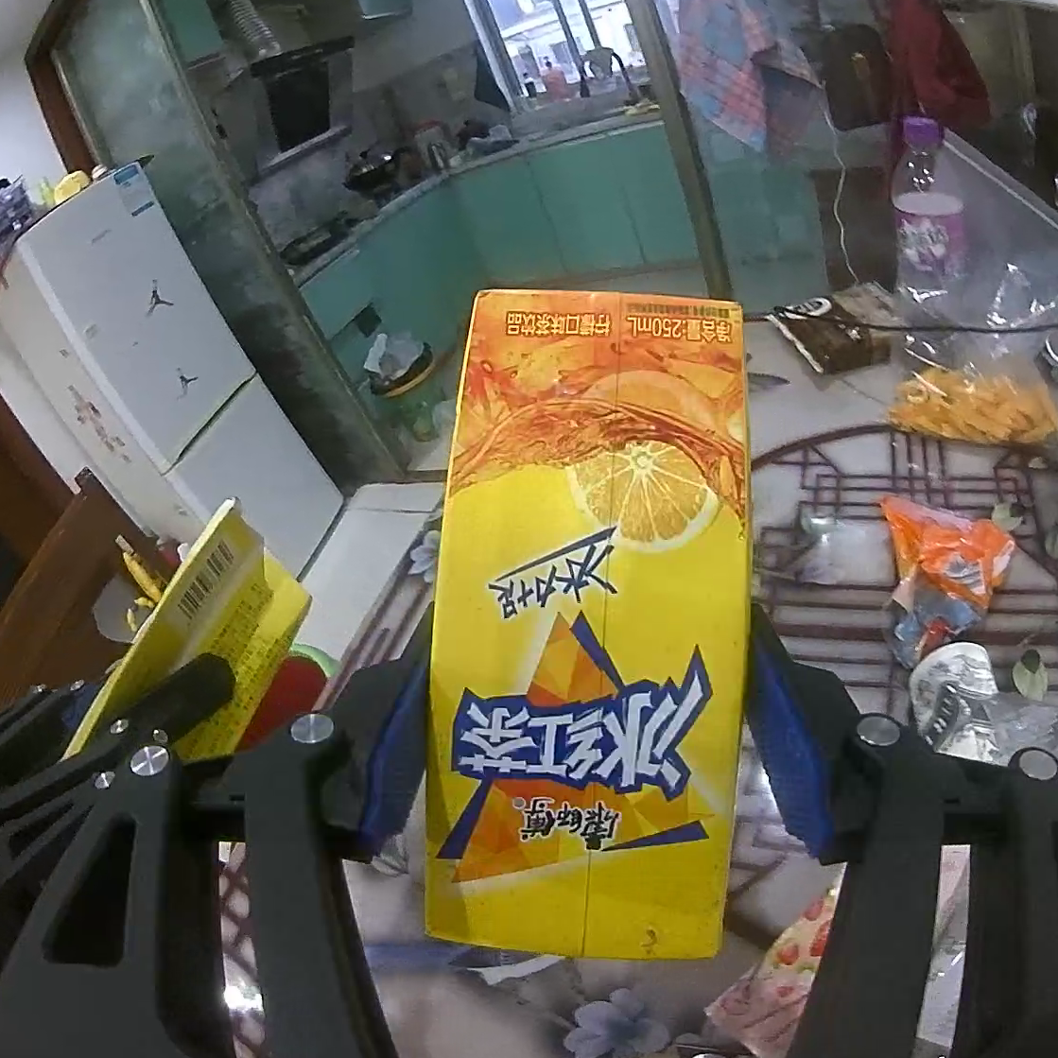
For the shortest reach from an image edge to the plastic bottle seen at 927,224, should the arm enter from the left or right edge?
Options: right | left
right
Does a leftward nudge carry the orange wrapper seen at 946,564 away from the centre or toward the centre of the image?
Options: away from the centre | toward the centre
toward the centre
